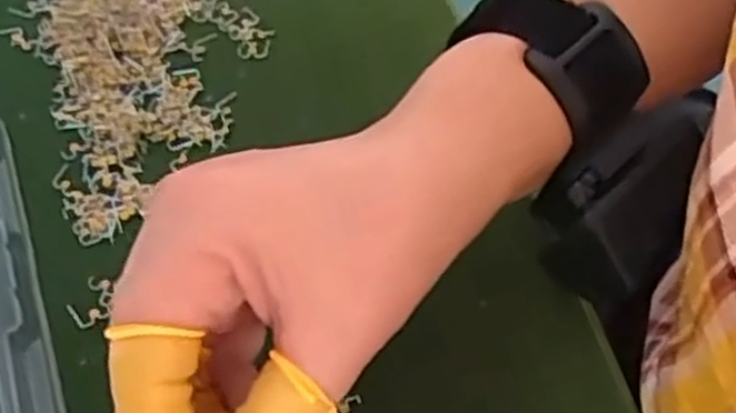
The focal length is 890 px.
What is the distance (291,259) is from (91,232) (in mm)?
152

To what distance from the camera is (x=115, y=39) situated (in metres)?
0.392

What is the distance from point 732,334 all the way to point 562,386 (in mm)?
88

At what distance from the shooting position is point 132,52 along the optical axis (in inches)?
15.37

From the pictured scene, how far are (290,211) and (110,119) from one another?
0.582ft

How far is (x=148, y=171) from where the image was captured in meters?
0.363

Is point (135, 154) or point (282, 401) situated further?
point (135, 154)

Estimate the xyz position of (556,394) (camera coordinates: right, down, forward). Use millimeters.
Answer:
(65, 65, 297)

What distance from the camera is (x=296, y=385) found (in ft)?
0.719

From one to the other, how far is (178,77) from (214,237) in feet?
0.625

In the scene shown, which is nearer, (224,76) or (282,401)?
(282,401)

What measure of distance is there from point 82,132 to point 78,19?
2.29 inches

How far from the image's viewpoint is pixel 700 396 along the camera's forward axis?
237 millimetres

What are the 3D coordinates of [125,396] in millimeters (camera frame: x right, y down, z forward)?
(-56, 44, 208)

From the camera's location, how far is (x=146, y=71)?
1.273ft

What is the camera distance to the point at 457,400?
297 millimetres

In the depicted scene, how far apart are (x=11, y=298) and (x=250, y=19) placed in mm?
160

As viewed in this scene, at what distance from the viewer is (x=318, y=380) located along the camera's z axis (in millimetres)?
225

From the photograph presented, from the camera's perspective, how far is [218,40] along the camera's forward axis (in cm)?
39.8

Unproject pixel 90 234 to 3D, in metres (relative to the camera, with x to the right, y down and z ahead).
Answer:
(-0.104, 0.011, 0.345)
